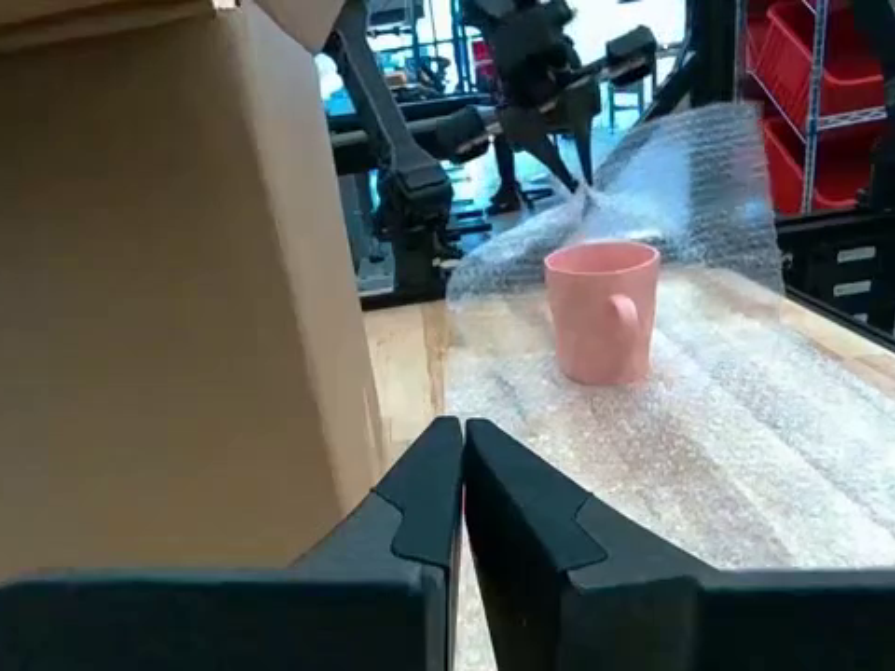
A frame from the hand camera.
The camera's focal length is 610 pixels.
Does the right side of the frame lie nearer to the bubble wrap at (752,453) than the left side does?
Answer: yes
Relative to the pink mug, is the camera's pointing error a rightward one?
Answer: no
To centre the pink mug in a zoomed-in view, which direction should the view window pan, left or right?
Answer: right
